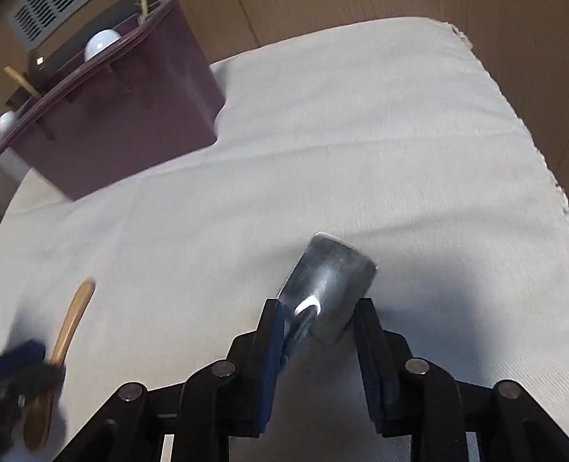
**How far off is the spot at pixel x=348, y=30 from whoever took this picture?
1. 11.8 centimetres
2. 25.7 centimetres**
2

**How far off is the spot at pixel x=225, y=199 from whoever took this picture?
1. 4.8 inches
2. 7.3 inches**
2

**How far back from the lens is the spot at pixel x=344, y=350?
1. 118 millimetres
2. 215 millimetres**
1

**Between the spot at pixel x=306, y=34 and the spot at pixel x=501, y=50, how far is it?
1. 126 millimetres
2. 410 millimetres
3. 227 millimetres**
3

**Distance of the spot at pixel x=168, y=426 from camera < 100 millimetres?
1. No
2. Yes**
2

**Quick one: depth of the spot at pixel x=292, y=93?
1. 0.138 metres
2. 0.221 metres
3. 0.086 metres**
2

